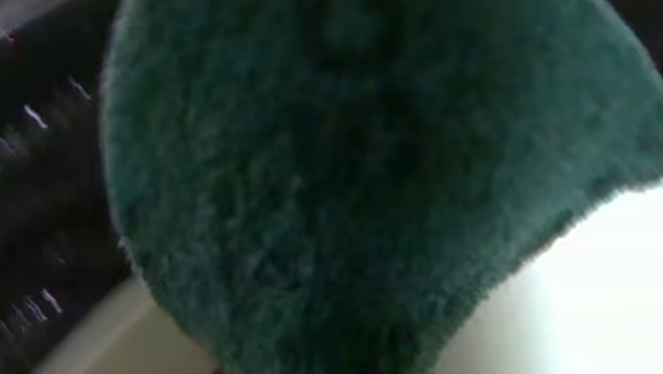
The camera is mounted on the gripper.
> Compare the depth of the spot at column 364, row 184 and the spot at column 57, row 108; which is closer to the camera?
spot at column 364, row 184
> Estimate the camera's range to the spot at column 106, row 265. I need it in millimeters. Leave out the unit.
116
> Please report the distance between the lens and the spot at column 589, row 316. I need it in millimeters. Leave out the unit.
118
